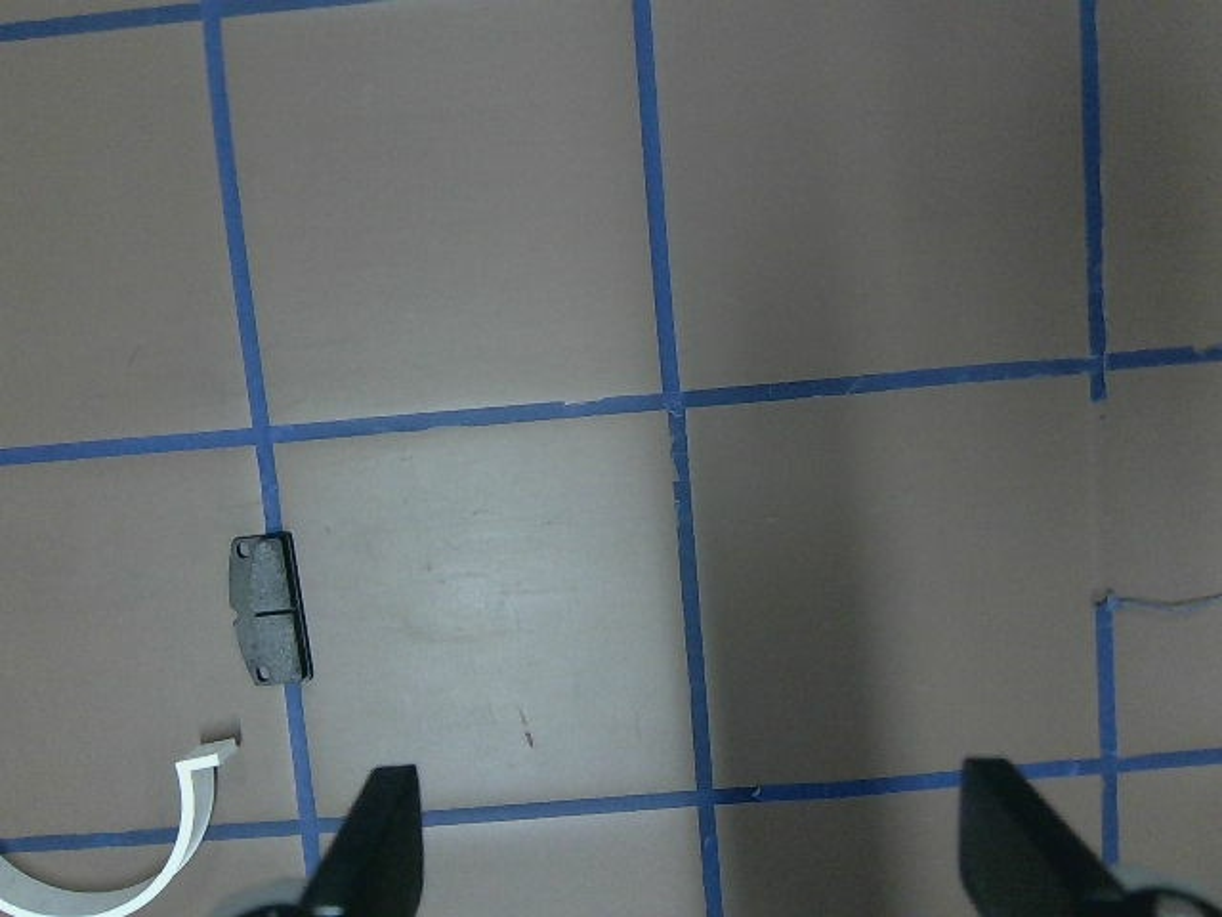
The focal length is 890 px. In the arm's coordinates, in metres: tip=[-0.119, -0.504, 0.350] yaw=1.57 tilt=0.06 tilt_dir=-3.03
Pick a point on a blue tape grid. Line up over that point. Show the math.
Blue tape grid: at (673, 400)
Going straight down, the gripper lands at: (647, 528)
Gap right in the image: about 0.016 m
Gap up in the image: about 0.075 m
Image right, in the arm's axes = (cos(yaw), sin(yaw)) = (cos(1.57), sin(1.57)) = (0.001, 1.000)
Image up, in the arm's axes = (-sin(yaw), cos(yaw)) = (-1.000, 0.001)
Move = gap right * image right + gap up * image up = 0.016 * (0.001, 1.000) + 0.075 * (-1.000, 0.001) = (-0.075, 0.016) m
New position = tip + move = (-0.119, -0.504) + (-0.075, 0.016) = (-0.194, -0.488) m
Length of the move = sqrt((-0.075)^2 + 0.016^2) = 0.077 m
Lined up before moving (within 0.02 m)? 0.077 >= 0.02, so no
